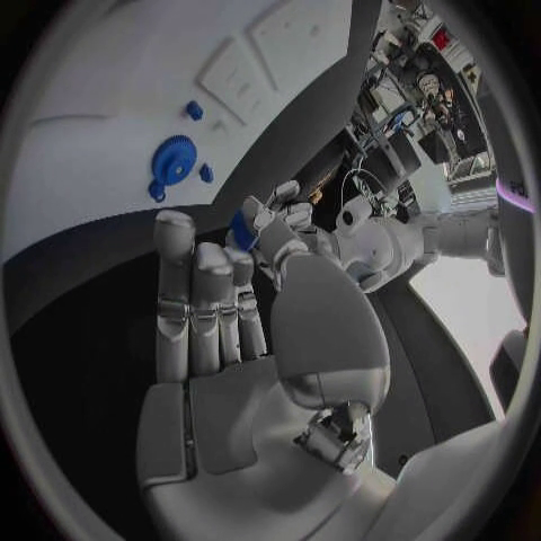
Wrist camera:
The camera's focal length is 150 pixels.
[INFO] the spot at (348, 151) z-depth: 108 centimetres
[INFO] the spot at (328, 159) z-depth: 112 centimetres
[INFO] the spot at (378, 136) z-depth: 78 centimetres
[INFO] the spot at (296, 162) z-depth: 51 centimetres
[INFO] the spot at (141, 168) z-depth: 13 centimetres
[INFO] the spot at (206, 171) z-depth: 21 centimetres
